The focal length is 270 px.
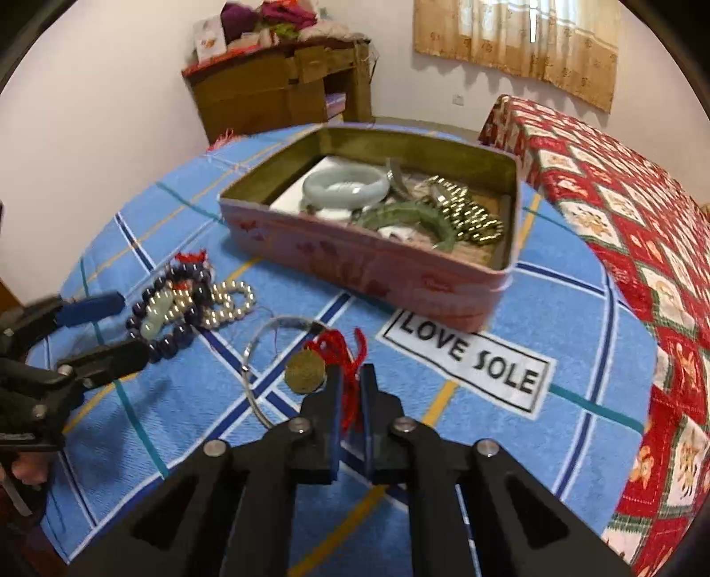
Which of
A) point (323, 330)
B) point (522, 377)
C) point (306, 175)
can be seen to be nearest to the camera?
point (522, 377)

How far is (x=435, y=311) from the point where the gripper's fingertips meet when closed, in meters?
0.058

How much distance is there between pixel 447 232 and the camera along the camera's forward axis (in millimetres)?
167

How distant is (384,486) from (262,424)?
0.066 m

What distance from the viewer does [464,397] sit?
118 mm

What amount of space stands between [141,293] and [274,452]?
0.665 ft

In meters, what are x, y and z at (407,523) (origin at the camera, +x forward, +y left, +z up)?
(0.084, -0.025, -0.092)

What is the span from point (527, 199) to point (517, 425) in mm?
210

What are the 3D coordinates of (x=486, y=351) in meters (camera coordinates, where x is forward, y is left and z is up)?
(0.131, -0.075, -0.026)

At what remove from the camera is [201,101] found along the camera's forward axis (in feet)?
3.117

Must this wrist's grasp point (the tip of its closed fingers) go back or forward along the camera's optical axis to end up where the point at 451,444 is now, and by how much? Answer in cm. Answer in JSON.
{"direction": "back", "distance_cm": 5.6}

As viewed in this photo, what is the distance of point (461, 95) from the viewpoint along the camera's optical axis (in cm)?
142.1

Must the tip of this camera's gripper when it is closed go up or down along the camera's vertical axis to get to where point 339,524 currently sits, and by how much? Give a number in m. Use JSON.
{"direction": "down", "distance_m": 0.058}

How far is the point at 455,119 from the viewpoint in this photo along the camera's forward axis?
5.279ft

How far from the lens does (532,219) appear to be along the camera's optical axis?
0.186 metres

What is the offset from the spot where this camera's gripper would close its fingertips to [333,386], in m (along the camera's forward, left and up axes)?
(-0.027, 0.006, 0.004)

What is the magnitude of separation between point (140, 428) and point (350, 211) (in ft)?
0.705

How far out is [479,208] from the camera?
180 millimetres

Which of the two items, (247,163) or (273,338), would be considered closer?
(273,338)

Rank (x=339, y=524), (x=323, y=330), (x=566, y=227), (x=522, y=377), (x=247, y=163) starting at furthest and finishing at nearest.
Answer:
(x=247, y=163) > (x=566, y=227) > (x=323, y=330) > (x=522, y=377) > (x=339, y=524)

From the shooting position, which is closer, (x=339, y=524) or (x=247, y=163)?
(x=339, y=524)

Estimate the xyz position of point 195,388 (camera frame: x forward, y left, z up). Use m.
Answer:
(0.135, 0.088, -0.050)

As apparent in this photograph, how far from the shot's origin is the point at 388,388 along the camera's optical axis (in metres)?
0.129

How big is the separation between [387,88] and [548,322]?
2.226 metres

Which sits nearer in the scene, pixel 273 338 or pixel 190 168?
pixel 273 338

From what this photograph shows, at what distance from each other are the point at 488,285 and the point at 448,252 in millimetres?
56

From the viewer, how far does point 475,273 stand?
0.108 m
